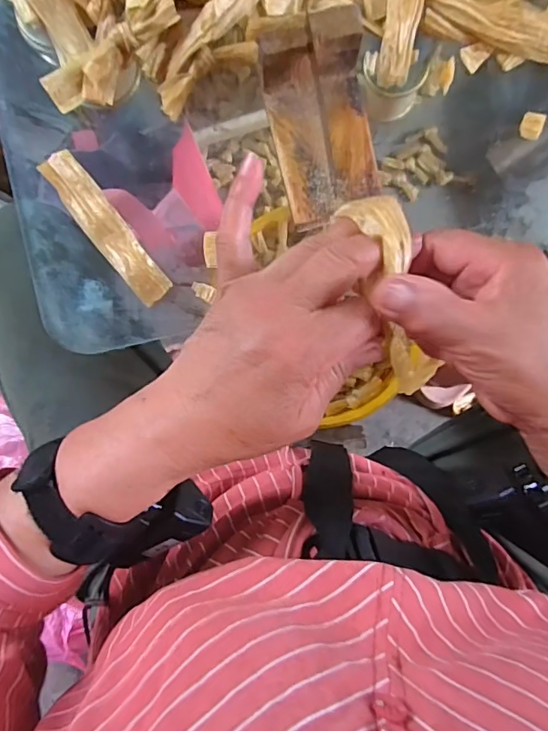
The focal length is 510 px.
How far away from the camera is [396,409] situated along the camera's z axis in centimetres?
81.7

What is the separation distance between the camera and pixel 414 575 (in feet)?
0.84

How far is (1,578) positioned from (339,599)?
17.1 centimetres

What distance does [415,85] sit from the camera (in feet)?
2.25

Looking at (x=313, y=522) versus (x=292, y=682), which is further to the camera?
(x=313, y=522)

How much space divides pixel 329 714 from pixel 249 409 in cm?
12.1

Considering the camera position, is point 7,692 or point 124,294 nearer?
point 7,692

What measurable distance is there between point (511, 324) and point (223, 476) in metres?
0.27

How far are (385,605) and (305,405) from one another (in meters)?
0.11

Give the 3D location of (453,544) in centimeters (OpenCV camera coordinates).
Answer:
(11.6, 11.7, 32.9)

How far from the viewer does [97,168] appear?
0.57 metres

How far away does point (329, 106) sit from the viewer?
0.35 m

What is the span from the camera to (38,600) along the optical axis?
0.838 ft

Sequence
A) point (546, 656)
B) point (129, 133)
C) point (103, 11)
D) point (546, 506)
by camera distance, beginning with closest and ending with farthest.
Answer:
1. point (546, 656)
2. point (546, 506)
3. point (103, 11)
4. point (129, 133)

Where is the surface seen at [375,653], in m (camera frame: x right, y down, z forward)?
(0.045, 0.129, 0.221)

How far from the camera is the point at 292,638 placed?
8.29 inches

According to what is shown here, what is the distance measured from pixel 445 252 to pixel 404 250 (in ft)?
0.08

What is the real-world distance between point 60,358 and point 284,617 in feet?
0.87

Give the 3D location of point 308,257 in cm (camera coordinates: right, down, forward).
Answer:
(1.5, -4.8, 23.5)

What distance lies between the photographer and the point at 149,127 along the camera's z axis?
568 mm

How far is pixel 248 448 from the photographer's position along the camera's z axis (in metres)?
0.24

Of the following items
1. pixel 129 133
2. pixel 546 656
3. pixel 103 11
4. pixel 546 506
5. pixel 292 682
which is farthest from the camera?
pixel 129 133

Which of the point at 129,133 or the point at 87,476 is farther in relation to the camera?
the point at 129,133
